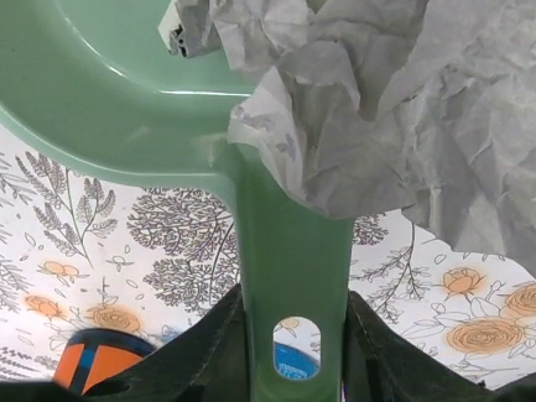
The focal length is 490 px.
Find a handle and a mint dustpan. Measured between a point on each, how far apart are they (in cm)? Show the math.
Handle: at (293, 248), depth: about 11.1 cm
Mint dustpan: at (43, 24), depth: about 11.2 cm
Difference in the image plane: about 7.9 cm
Depth difference = 11.2 - 11.1 = 0.1 cm
Straight-line distance = sqrt(difference in the image plane^2 + depth difference^2) = sqrt(7.9^2 + 0.1^2) = 7.9 cm
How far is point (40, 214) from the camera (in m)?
0.20
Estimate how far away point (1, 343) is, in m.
0.31
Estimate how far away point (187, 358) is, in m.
0.09
